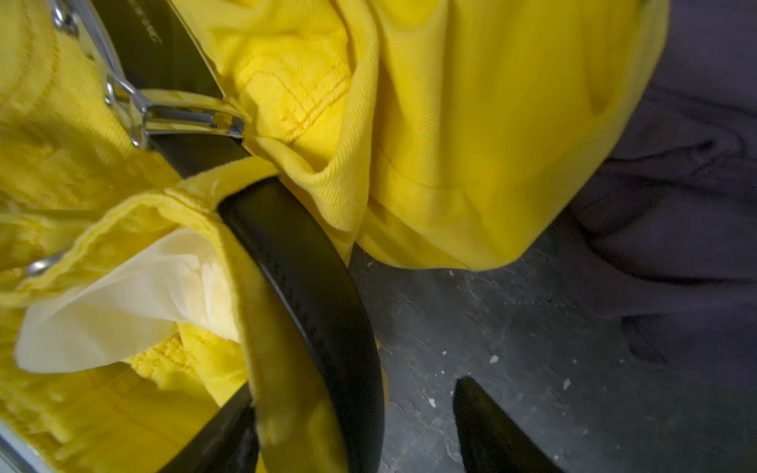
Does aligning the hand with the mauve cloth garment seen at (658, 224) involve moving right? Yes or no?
Yes
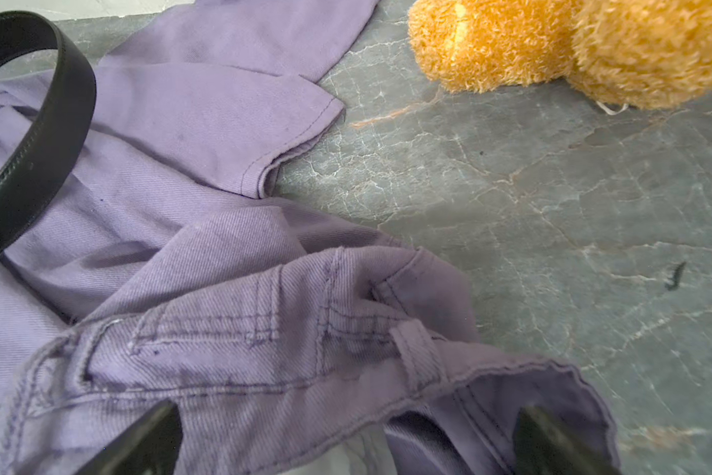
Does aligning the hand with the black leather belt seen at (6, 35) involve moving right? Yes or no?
No
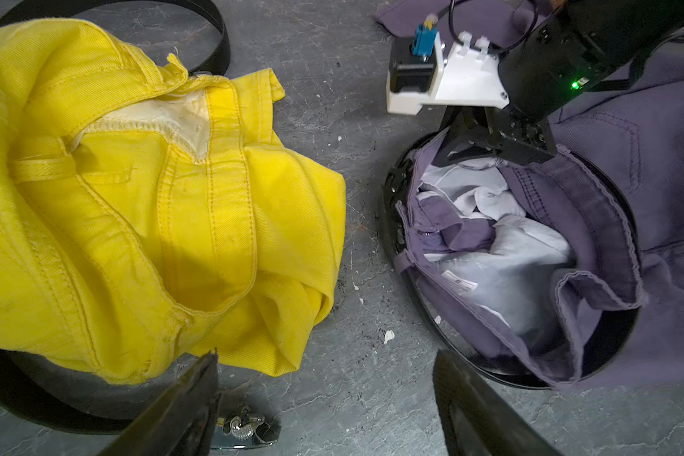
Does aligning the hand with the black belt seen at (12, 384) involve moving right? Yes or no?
No
